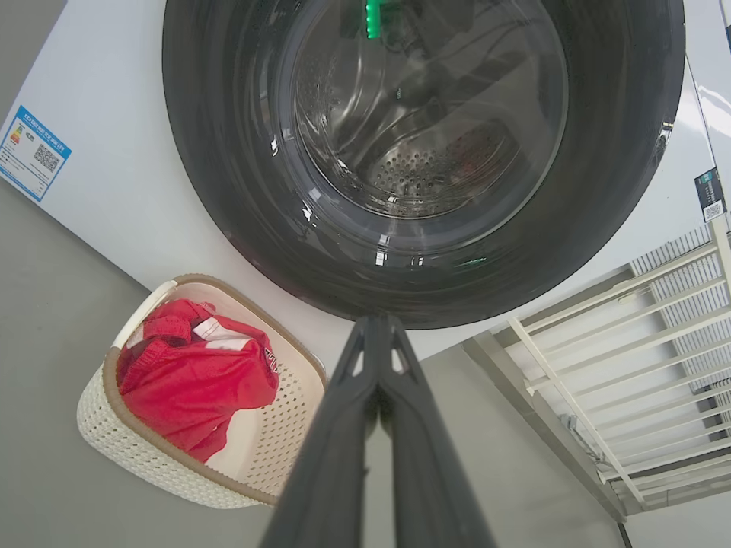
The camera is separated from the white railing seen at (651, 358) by 1620 millimetres.
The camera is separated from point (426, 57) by 385 millimetres.
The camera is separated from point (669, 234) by 396 millimetres.
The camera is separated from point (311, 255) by 481 millimetres.
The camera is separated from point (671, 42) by 290 millimetres.
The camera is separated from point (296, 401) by 608 millimetres.
